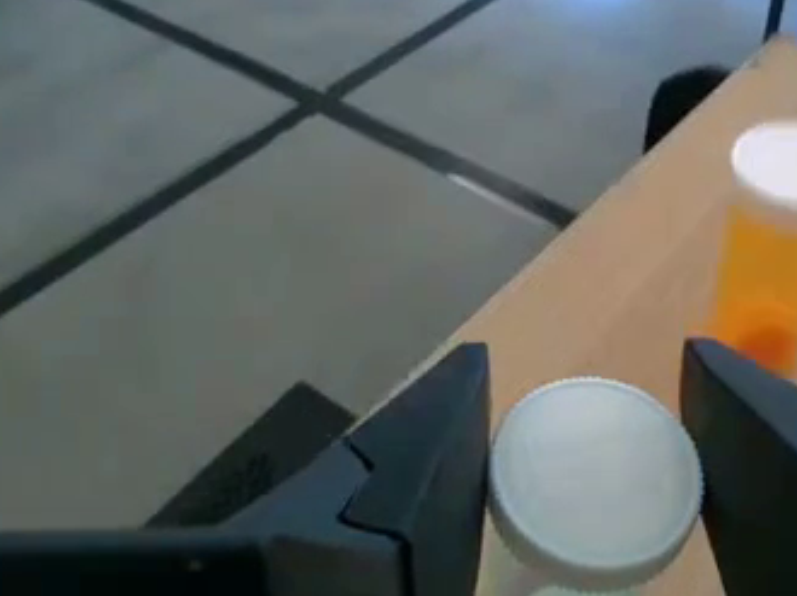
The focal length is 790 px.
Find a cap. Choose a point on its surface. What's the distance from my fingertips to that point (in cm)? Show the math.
Where the fingertips would meet: pixel (585, 378), depth ≈ 11.0 cm
Cap: pixel (592, 459), depth ≈ 9.4 cm
Forward = object depth − fingertip depth = 9.4 − 11.0 = -1.6 cm
Right of the fingertips ≈ 0.0 cm
Down from the fingertips ≈ 0.7 cm
Total distance = √(forward² + right² + down²) = √((-1.6)² + 0.0² + 0.7²) = 1.7 cm
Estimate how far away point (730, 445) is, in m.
0.086
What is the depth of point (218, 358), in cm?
141.2
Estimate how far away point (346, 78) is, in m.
2.079
